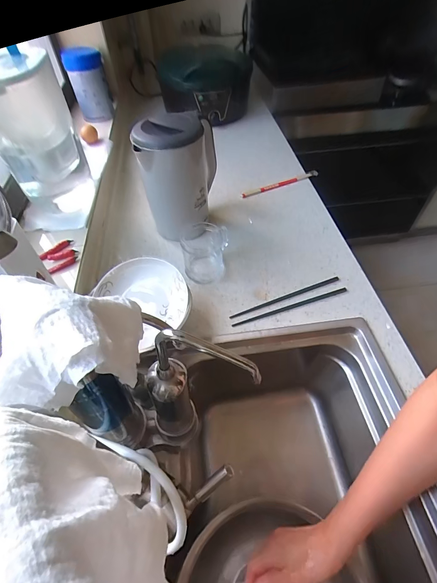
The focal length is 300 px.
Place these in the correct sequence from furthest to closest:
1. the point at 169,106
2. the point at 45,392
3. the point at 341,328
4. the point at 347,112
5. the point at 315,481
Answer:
the point at 347,112 → the point at 169,106 → the point at 315,481 → the point at 341,328 → the point at 45,392

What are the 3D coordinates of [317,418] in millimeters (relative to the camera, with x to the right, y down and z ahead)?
(210, 271, 641)

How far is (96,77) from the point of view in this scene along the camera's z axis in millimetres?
864

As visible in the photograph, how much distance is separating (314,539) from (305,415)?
0.289 metres

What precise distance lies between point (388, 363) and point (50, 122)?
718 mm

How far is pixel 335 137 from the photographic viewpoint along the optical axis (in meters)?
1.295

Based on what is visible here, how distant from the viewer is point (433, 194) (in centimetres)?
163.9

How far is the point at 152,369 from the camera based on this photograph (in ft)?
1.055

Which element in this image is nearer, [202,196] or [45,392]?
[45,392]

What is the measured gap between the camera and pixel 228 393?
636 millimetres

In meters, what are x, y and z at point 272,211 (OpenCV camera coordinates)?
(0.137, -0.203, 0.764)

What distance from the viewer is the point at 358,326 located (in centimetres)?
53.9

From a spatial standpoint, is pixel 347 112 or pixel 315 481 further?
pixel 347 112

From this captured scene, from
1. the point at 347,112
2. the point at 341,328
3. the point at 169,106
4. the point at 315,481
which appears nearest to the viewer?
the point at 341,328

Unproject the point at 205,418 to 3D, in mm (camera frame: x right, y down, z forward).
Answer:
(-27, 266, 631)

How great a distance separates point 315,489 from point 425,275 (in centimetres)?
163.1

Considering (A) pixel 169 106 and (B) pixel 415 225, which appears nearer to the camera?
(A) pixel 169 106

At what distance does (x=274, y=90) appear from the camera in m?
1.100

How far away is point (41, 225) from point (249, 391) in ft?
1.816

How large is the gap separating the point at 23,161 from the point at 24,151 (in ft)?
0.068

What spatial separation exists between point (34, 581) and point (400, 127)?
6.265 ft

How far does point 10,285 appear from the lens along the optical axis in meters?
0.222

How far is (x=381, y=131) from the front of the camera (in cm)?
144.2
